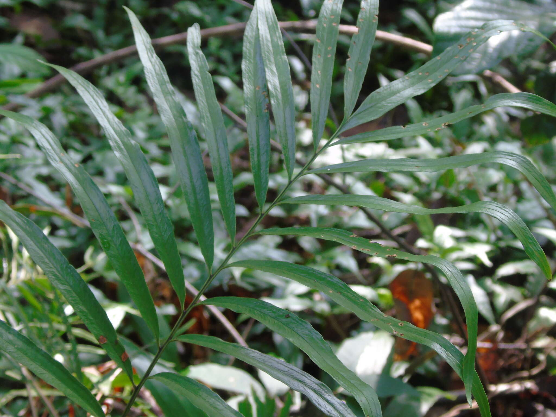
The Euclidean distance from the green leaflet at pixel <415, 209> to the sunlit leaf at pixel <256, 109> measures 10.5 cm.
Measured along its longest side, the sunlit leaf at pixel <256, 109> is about 11.1 cm.
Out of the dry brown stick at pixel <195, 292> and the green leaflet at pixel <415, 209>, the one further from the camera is the dry brown stick.
